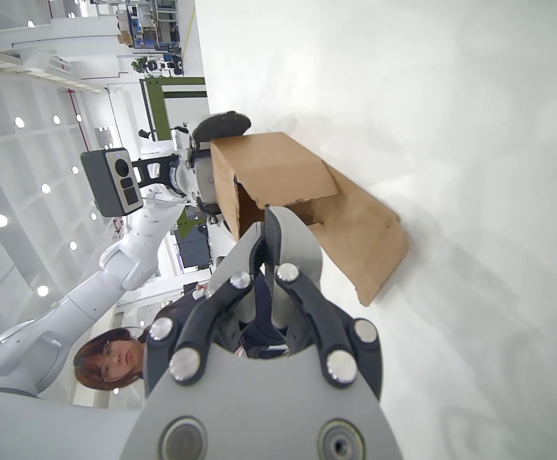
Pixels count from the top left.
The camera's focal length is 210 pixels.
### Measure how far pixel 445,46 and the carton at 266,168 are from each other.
12.0 cm.

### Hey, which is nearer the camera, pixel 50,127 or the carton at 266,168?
The carton at 266,168.

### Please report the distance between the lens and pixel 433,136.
9.3 cm.

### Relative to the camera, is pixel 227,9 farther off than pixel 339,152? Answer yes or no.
Yes.

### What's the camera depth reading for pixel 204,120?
17.8 cm.

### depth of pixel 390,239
12.7 cm.

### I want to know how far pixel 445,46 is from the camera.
7.8 cm.

